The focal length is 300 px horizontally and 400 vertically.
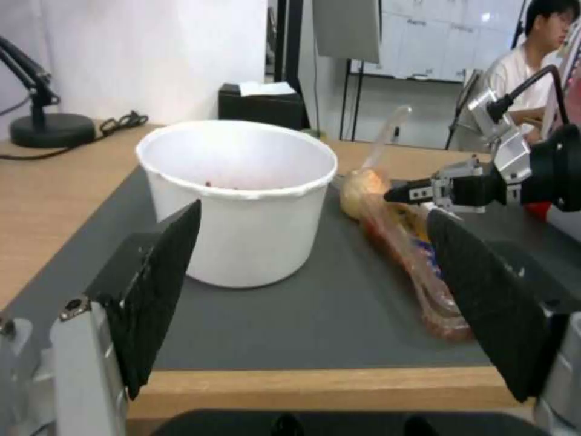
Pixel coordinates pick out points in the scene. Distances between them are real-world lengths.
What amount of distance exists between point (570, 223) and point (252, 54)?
0.759 m

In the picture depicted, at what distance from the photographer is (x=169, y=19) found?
0.790 metres

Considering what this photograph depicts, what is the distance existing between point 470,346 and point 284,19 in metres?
0.888

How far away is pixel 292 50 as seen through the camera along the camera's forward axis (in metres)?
0.935

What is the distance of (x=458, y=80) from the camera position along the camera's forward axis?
292.2 centimetres

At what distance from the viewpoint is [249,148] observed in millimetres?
465

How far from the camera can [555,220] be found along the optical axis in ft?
1.632

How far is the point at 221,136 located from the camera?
0.450 metres

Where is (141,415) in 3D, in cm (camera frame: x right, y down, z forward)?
(-12.1, 12.0, 23.6)

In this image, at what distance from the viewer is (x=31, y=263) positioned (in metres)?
0.316

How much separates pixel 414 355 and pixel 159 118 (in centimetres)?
83.7

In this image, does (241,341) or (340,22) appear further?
(340,22)

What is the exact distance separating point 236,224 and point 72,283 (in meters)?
0.179

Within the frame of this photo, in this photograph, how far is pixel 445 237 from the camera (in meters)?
0.113

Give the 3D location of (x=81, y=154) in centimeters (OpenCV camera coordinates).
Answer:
(-40.5, -9.3, 56.3)

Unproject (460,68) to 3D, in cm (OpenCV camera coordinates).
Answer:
(169.5, -111.6, 290.2)

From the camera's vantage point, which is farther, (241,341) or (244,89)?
(244,89)

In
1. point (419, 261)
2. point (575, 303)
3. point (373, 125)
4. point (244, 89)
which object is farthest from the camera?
point (373, 125)

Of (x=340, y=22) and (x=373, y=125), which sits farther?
(x=373, y=125)

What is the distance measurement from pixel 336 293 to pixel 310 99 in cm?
280.0

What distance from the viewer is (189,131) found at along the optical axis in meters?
0.419

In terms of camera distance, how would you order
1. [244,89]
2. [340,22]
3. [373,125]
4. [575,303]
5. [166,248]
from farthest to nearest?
[373,125] → [340,22] → [244,89] → [166,248] → [575,303]

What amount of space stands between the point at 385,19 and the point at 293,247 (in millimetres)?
2870
